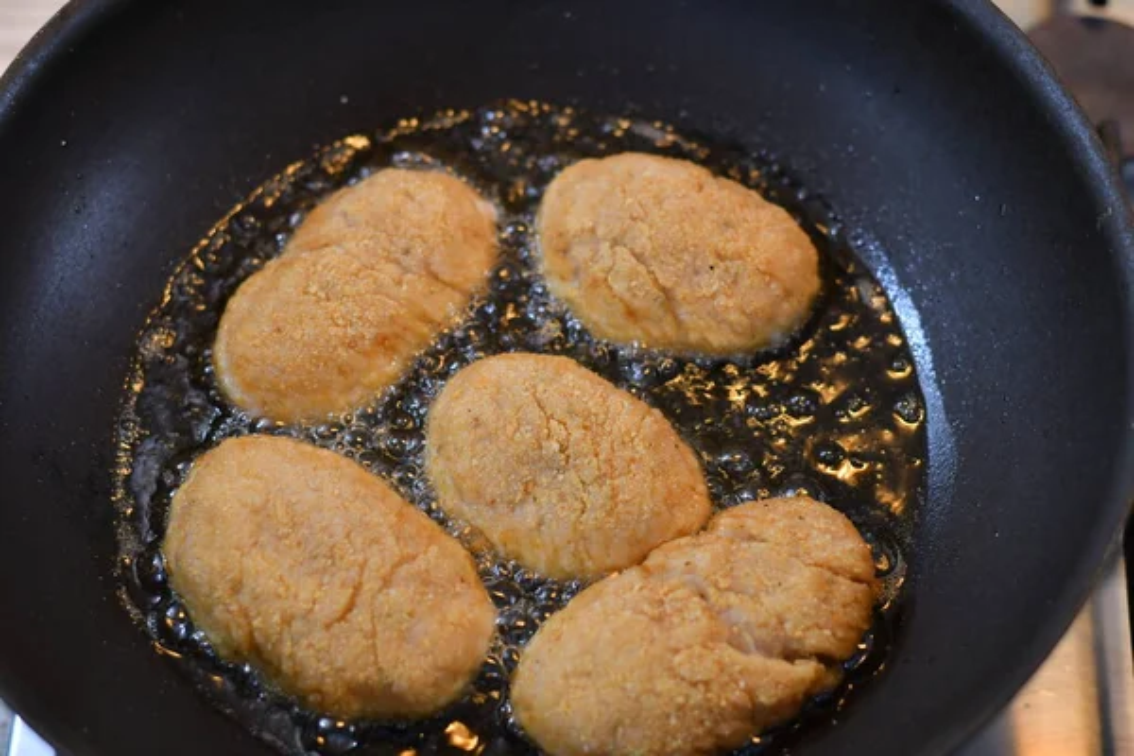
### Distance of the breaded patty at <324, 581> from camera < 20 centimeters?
No.

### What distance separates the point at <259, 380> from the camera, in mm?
Roughly 471 millimeters.

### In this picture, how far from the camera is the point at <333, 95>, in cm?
Roughly 53.7 centimeters.

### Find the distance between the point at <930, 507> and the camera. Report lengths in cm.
Roughly 46.9 centimeters.

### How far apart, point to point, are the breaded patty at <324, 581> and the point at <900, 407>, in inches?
Roughly 6.9 inches.

